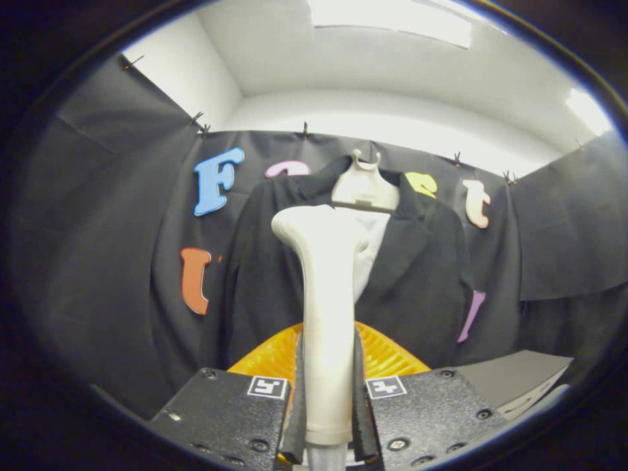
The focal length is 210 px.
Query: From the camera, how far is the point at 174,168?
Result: 691 mm
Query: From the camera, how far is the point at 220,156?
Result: 790 mm
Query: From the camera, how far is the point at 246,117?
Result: 1319 mm
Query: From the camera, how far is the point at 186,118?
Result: 669 mm
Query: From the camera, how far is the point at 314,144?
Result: 872 mm
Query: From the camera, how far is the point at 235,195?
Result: 758 mm
